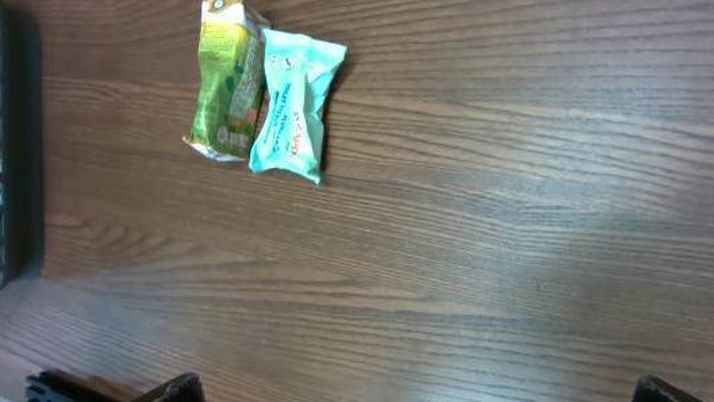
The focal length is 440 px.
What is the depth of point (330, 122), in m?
0.400
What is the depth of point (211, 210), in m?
0.451
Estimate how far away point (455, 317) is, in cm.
36.9
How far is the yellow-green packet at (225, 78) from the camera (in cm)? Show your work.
Physical size ≈ 5.0 cm
Edge pixels: (202, 75), (262, 83)
Apparent size = sqrt((262 - 202)^2 + (83 - 75)^2) = 61 px
Distance from the camera = focal length * physical size / apparent size = 440 * 5.0 / 61 = 36.1 cm
